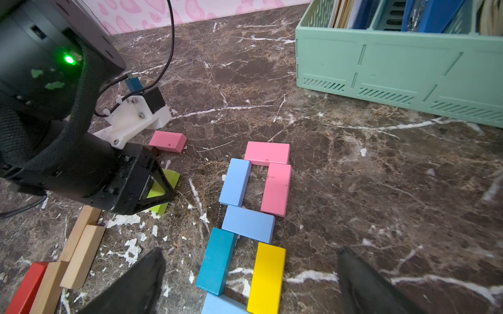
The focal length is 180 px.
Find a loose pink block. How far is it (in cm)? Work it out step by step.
Pixel: (168, 140)
Endpoints: (166, 151), (169, 132)
Apparent size = √((169 − 166)² + (151 − 132)²) = 19 px
Actual size ≈ 3.2 cm
Distance = focal length × actual size ÷ apparent size = 180 × 3.2 ÷ 19 = 30.3 cm
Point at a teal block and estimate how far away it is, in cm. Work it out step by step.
Pixel: (216, 261)
Endpoints: (204, 258), (230, 265)
Apparent size = √((230 − 204)² + (265 − 258)²) = 27 px
Actual size ≈ 3.2 cm
Distance = focal length × actual size ÷ apparent size = 180 × 3.2 ÷ 27 = 21.3 cm
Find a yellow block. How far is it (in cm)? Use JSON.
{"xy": [266, 278], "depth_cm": 18.2}
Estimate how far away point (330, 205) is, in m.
0.209
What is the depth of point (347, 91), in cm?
25.6
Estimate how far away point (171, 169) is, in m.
0.294
